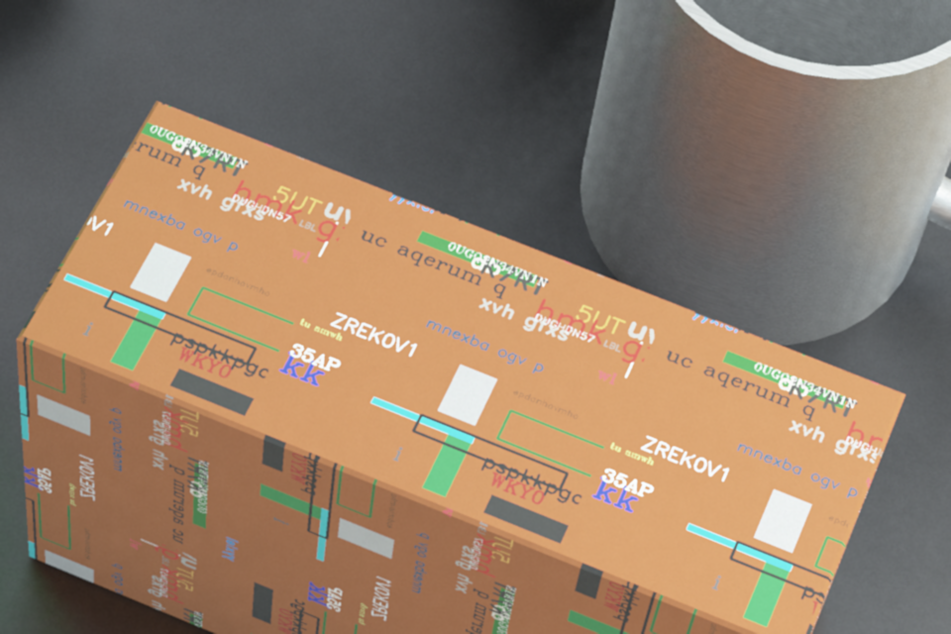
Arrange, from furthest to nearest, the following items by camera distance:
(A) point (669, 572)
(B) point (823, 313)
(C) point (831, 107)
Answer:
1. (B) point (823, 313)
2. (C) point (831, 107)
3. (A) point (669, 572)

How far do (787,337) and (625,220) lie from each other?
0.149 ft

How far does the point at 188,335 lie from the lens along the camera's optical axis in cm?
60.9

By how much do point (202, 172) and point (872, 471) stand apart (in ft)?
0.46

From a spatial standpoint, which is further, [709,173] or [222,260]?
[709,173]

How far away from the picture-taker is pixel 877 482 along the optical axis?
0.71 metres

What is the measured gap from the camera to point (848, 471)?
60.6 centimetres

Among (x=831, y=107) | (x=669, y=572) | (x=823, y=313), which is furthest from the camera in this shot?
(x=823, y=313)

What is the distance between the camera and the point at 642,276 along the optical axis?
0.72 m

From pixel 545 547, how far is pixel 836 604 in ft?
0.39

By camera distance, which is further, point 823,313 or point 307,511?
point 823,313

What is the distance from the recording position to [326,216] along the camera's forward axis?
2.053 ft

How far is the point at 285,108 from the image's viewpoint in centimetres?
74.6

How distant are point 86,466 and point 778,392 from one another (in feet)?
0.45

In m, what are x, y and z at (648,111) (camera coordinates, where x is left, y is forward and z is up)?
(-0.036, 0.678, 0.043)

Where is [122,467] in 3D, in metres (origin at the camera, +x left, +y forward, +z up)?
(0.068, 0.630, -0.029)

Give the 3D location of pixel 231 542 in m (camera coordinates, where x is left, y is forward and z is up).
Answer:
(0.048, 0.637, -0.044)

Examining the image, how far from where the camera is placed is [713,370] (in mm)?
615

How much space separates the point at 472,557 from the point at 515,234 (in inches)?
5.70

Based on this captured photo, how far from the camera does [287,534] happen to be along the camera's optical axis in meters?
0.62

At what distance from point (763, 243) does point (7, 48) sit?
0.18 m

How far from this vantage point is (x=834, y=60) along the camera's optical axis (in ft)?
2.46
